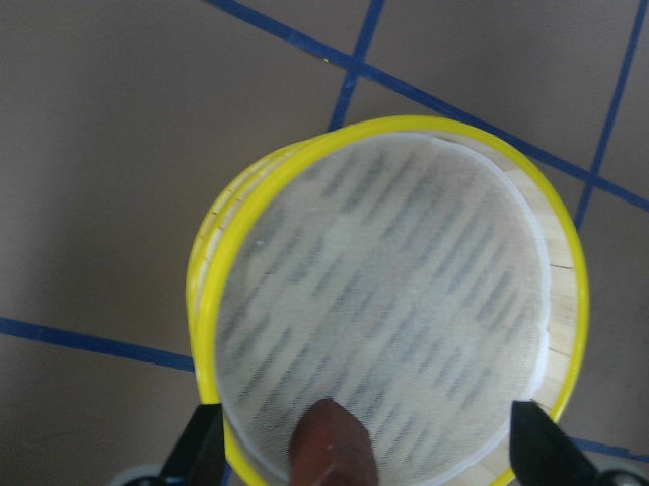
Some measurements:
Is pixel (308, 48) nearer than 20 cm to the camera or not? no
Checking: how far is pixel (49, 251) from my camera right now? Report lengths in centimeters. around 28.7 cm
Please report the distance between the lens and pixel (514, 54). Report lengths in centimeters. around 39.2 cm
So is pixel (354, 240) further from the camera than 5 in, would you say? yes
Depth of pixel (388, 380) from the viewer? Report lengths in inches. around 11.4 in
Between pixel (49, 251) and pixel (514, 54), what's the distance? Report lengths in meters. around 0.380 m
